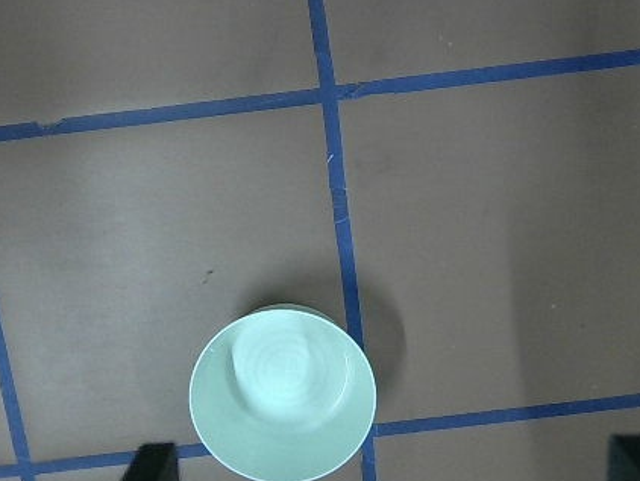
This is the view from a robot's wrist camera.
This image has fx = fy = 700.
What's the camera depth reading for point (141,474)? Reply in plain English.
About 13.4 cm from the camera.
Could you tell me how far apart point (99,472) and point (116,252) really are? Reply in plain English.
~16.4 cm
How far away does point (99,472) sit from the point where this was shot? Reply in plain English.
It's 51.8 cm away.
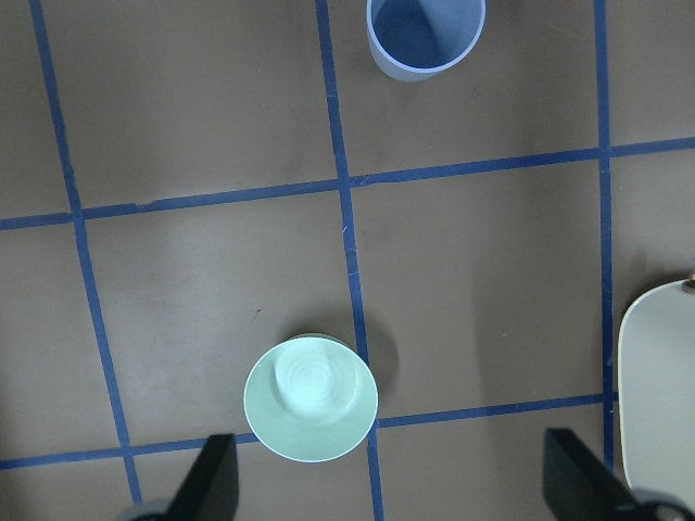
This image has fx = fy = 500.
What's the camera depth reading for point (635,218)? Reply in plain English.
About 46.2 cm from the camera.
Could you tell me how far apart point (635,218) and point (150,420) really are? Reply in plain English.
~50.2 cm
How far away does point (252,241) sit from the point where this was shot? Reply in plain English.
It's 46.2 cm away.
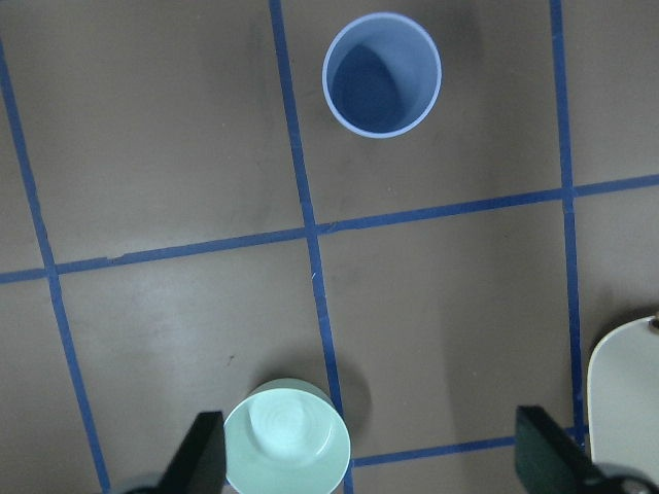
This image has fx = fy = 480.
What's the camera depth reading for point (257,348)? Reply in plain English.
About 45.6 cm from the camera.
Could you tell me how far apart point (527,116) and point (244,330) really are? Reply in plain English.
~32.4 cm
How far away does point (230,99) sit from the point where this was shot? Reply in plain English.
It's 41.5 cm away.
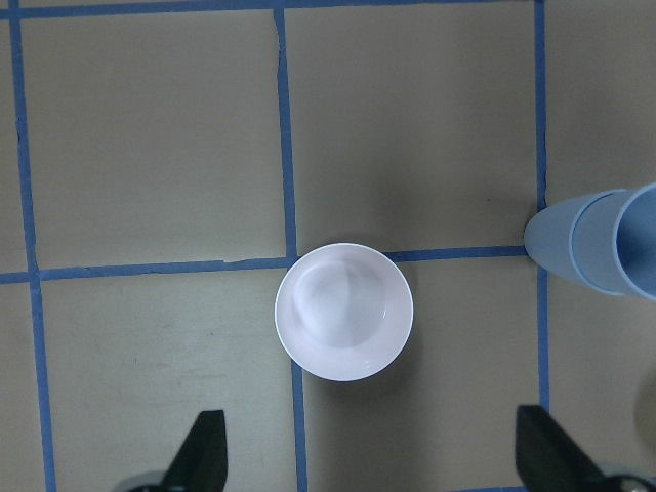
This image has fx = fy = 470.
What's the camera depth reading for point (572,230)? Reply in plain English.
About 35.4 cm from the camera.
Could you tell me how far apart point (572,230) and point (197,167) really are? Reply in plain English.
~32.3 cm
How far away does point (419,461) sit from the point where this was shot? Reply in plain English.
It's 46.2 cm away.
